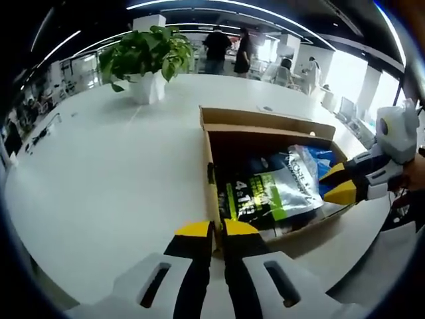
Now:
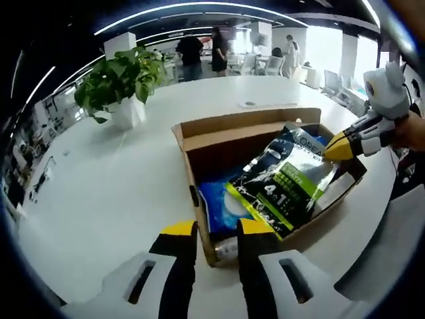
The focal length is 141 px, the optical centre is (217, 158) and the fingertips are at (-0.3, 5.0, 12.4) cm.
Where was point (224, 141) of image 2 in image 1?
[247, 131]
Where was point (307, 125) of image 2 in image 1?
[321, 139]
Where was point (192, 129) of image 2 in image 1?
[211, 116]
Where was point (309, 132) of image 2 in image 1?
[320, 146]
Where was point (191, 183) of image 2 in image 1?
[210, 160]
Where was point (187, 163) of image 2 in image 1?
[208, 142]
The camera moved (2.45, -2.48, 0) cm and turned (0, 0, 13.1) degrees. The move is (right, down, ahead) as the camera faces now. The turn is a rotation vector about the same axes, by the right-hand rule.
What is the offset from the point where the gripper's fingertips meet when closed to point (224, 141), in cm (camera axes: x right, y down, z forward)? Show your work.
Match in image 1: (247, 131)
Lens distortion: small
Corrected for the turn = (247, 131) rotated by (0, 0, -13.1) degrees = (240, 125)
Disparity in x = 240 − 224 = 16 px
Pixels from centre = 240 − 217 = 23 px
Depth = (focal length × move right − pixels from centre × move ahead) ÷ disparity = (141 × 2.45 − 23 × 0) ÷ 16 = (345.45 − 0) ÷ 16 = 345.45 ÷ 16 = 21.6 cm
Right of the camera = (x − centre x) × depth ÷ focal length = (224 − 217) × 21.6 ÷ 141 = 1.1 cm
Down from the camera = (y − centre y) × depth ÷ focal length = (141 − 158) × 21.6 ÷ 141 = -2.6 cm
From the fingertips = (right, down, depth) − fingertips = (1.1, -2.6, 21.6) − (-0.3, 5.0, 12.4) = (1.4, -7.6, 9.2) cm
Would closing now pinch that exact spot? no
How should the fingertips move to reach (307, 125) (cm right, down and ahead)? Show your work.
Match in image 1: (321, 139)
Lens distortion: too large to triangulate
Depth ≈ 23.9 cm
Right of the camera ≈ 18.4 cm
Down from the camera ≈ -6.6 cm
From the fingertips = (right, down, depth) − fingertips = (18.4, -6.6, 23.9) − (-0.3, 5.0, 12.4) = (18.7, -11.6, 11.5) cm
Would closing now pinch that exact spot? no
